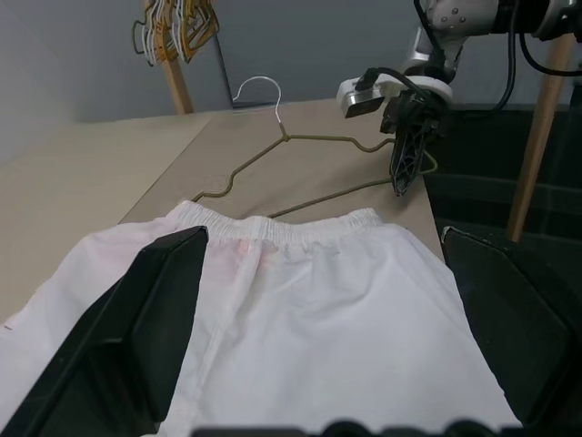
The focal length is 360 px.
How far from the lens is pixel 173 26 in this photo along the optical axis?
634 mm

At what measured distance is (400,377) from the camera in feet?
0.771

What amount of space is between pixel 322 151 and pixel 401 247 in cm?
26.0

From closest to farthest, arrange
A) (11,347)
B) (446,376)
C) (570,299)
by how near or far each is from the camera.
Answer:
(570,299) → (446,376) → (11,347)

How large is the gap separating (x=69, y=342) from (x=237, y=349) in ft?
0.720

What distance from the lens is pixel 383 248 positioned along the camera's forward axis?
0.319 metres

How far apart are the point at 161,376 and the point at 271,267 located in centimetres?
25.9

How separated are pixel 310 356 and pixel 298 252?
4.24 inches

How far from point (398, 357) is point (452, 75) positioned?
307 mm

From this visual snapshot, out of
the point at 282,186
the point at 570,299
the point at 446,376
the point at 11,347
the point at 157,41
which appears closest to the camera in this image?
the point at 570,299

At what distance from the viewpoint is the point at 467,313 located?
9.0cm

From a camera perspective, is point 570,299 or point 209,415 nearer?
point 570,299

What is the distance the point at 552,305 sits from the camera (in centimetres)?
6.2

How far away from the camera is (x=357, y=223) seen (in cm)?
35.6

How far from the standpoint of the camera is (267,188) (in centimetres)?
47.2

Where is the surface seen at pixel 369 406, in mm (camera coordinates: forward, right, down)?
(223, 51, 117)

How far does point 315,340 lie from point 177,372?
7.85 inches

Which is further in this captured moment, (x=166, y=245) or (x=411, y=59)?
(x=411, y=59)

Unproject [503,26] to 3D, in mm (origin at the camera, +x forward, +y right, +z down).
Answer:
(350, 216, -197)

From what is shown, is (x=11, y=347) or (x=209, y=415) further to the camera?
(x=11, y=347)

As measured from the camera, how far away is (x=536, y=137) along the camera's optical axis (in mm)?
714

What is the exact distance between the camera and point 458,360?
9.32 inches

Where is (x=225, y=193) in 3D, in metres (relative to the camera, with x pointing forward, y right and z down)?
(0.478, -0.084, -0.038)
